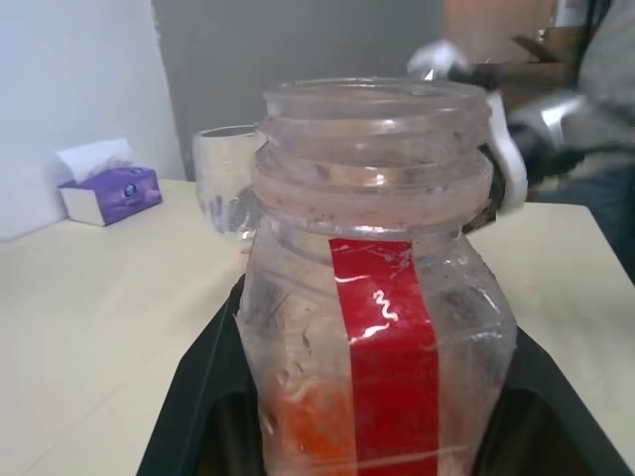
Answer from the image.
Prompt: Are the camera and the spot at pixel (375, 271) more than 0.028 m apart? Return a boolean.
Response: True

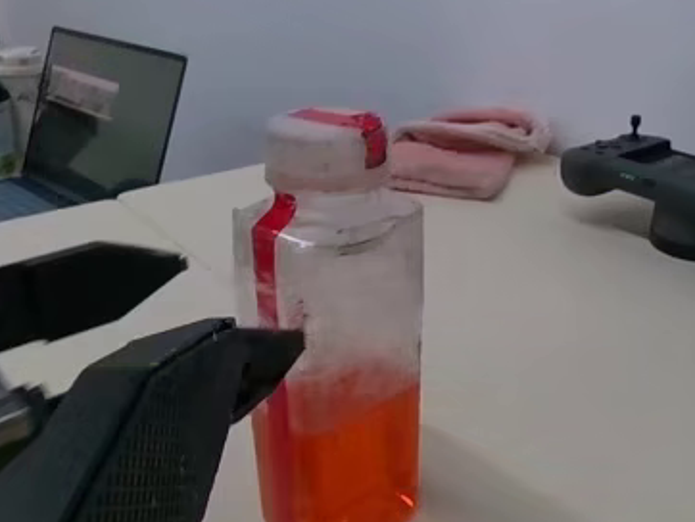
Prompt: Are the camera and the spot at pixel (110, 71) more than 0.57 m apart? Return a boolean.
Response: True

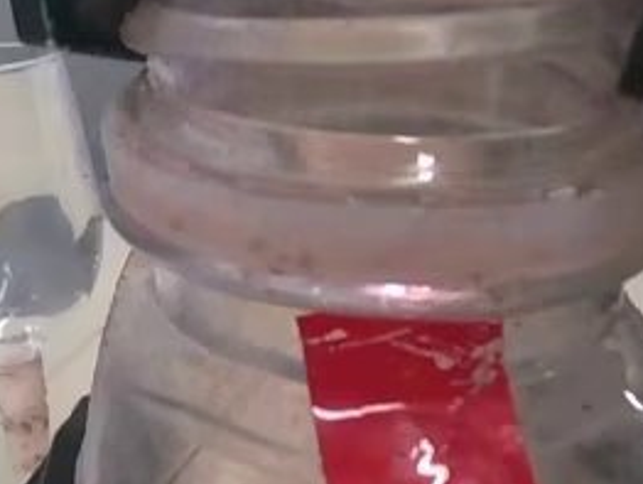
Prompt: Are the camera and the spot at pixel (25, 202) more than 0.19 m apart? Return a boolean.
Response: True

